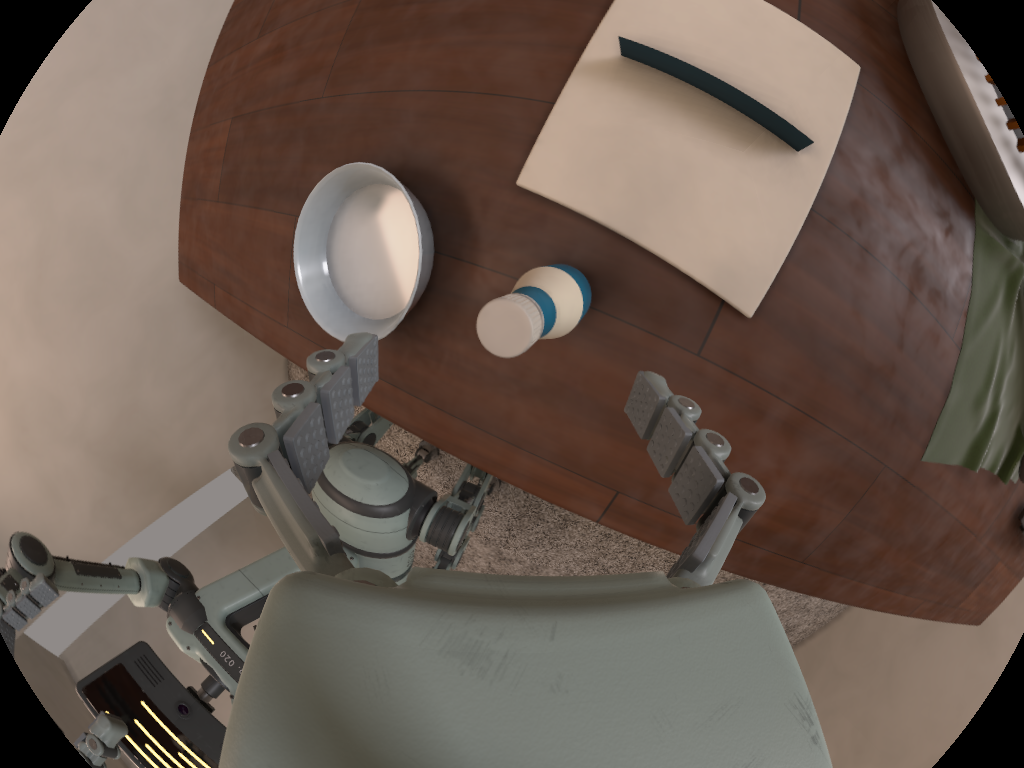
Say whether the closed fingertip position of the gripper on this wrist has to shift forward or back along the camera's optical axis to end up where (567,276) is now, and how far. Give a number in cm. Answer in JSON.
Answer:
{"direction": "forward", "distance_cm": 2.8}

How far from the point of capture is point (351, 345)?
0.123 m

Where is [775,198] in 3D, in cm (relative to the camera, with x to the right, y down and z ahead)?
(16.4, -11.6, 14.7)

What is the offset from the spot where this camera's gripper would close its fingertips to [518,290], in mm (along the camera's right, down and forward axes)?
(4, -39, 7)

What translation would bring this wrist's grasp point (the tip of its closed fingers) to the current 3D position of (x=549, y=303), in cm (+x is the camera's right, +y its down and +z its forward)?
(1.8, -3.2, 0.3)

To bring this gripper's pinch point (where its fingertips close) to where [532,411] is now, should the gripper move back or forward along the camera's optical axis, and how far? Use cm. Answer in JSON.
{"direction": "forward", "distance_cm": 11.8}

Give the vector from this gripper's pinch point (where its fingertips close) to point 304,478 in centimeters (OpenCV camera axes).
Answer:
(-5.8, 3.1, -6.7)

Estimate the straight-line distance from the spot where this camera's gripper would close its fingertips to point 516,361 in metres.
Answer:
0.108

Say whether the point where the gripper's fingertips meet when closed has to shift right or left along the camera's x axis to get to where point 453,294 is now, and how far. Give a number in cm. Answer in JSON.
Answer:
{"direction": "left", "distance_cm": 4.3}

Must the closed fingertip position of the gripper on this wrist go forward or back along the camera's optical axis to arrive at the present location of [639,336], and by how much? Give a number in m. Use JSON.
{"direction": "forward", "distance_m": 0.069}

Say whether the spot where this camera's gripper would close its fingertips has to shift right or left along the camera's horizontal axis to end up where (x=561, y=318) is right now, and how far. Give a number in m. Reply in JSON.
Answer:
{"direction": "right", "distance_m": 0.025}

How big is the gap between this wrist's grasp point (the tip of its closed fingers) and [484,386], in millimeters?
126

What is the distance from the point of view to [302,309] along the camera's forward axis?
1.046 feet

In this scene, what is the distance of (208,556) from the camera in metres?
1.303

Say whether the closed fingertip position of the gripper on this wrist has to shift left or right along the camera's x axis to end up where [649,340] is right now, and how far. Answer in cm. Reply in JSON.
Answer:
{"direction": "right", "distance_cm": 9.4}

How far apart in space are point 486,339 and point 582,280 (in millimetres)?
94

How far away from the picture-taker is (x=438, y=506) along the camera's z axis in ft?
2.091

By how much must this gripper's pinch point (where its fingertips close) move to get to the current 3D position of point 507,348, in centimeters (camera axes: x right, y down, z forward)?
(-0.1, -0.9, -1.7)

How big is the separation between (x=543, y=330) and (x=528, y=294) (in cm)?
1.8
